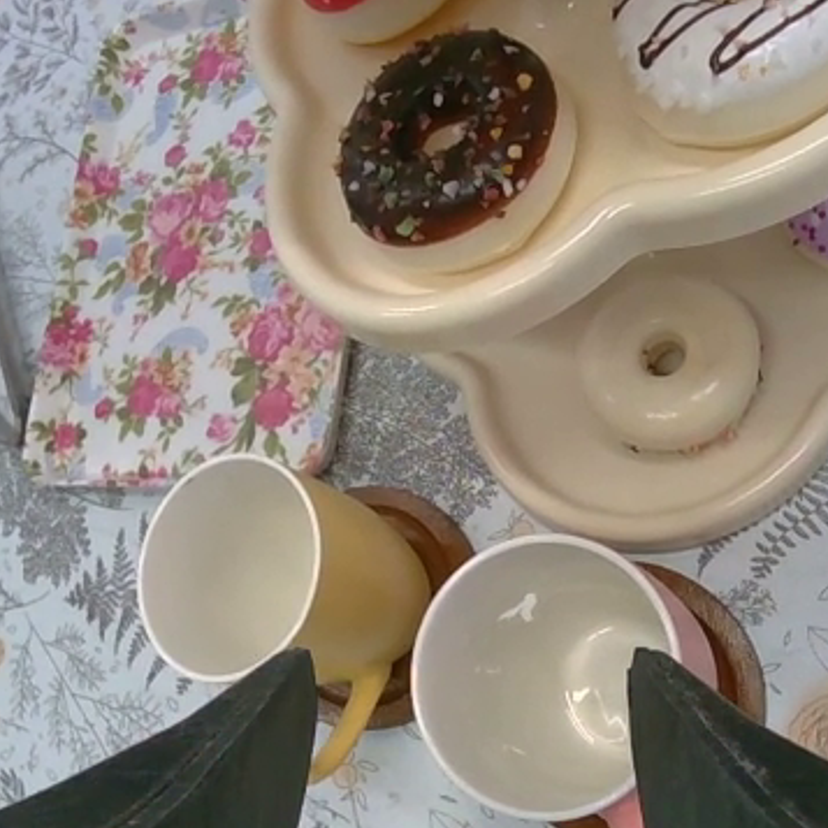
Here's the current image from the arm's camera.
Query: Nudge the yellow cup a little leftward in the picture: are the pale donut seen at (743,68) and the yellow cup then further apart or closer together?
Result: further apart
Query: Ranking the objects by how close they appear to the image's bottom edge, closest first, does the yellow cup rank above the pale donut?
Result: yes
Query: If this image were projected onto a thin translucent screen, which side of the yellow cup would the pale donut seem to be on, right or left, to someone standing behind the screen?
Result: left
Query: Suppose the left side of the image were blacked out. Would the part of the floral tray seen at (186,356) be hidden?
Result: yes
